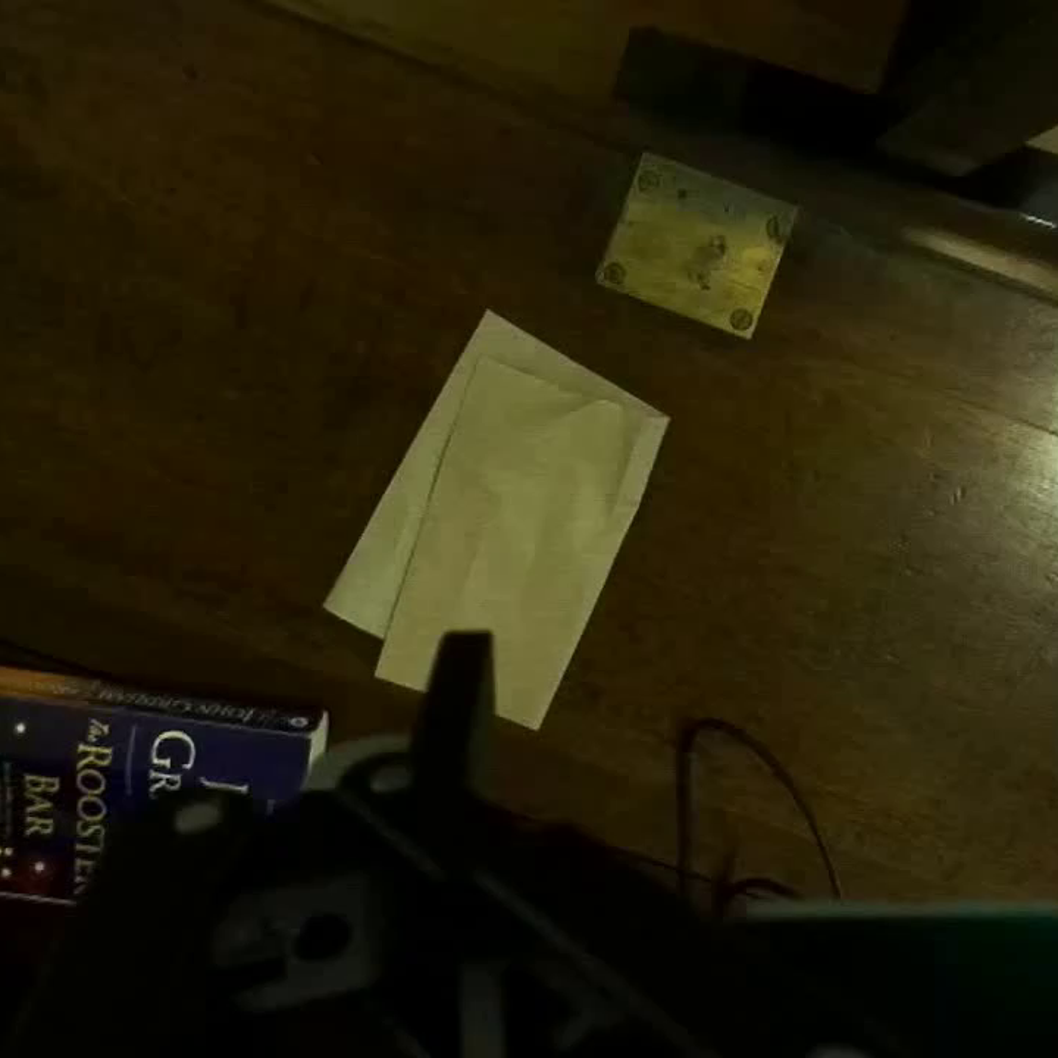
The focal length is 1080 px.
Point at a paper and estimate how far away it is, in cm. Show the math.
Pixel: (506, 509)
Endpoints: (418, 688), (592, 372)
Apparent size = √((592 − 418)² + (688 − 372)²) = 361 px
Real size ≈ 17.8 cm
Depth = focal length × real size ÷ apparent size = 1080 × 17.8 ÷ 361 = 53.3 cm
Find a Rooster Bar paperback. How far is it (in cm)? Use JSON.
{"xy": [49, 751], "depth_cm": 51.0}
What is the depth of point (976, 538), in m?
0.53
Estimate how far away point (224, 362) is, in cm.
52.3
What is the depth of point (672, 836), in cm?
55.1
